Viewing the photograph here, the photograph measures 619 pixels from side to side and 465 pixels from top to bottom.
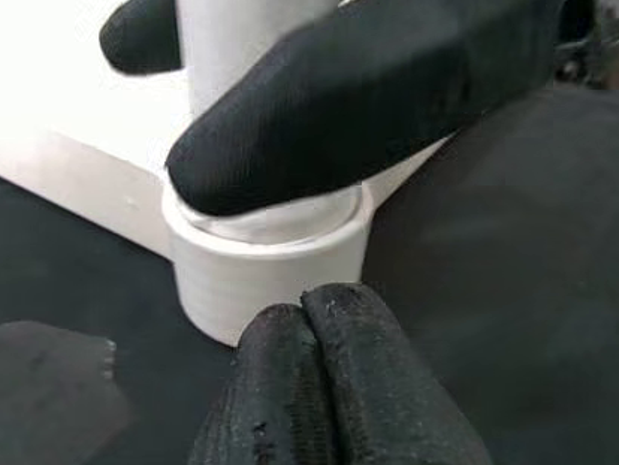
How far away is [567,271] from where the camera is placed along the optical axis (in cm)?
18.6

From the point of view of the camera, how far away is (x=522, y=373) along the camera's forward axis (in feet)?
0.497

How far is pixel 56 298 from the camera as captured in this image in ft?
0.561

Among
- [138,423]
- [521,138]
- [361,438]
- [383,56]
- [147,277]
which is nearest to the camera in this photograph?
[361,438]

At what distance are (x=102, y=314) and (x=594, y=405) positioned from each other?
0.418ft

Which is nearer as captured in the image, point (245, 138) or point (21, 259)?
point (245, 138)

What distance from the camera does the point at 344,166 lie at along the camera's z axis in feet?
0.302

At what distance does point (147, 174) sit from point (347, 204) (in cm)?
5.8

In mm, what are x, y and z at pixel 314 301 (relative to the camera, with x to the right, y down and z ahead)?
(1, 11, 93)

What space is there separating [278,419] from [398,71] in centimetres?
5.1

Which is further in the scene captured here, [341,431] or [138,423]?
[138,423]

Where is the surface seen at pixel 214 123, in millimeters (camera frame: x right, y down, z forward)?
(-15, -17, 94)

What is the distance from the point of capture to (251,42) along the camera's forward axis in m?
0.106

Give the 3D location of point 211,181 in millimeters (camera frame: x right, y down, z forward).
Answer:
(-15, -8, 95)

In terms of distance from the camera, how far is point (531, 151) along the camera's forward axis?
0.249m

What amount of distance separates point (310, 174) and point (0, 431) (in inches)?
3.79

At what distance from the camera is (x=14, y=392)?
0.461 feet

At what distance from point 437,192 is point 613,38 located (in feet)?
0.367

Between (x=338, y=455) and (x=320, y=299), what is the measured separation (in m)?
0.033

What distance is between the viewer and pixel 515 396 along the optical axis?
0.146 metres

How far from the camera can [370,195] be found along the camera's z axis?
6.02 inches

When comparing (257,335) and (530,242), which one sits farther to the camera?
(530,242)

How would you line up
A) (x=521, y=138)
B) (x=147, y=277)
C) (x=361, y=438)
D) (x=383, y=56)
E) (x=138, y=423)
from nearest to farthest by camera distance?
(x=361, y=438)
(x=383, y=56)
(x=138, y=423)
(x=147, y=277)
(x=521, y=138)
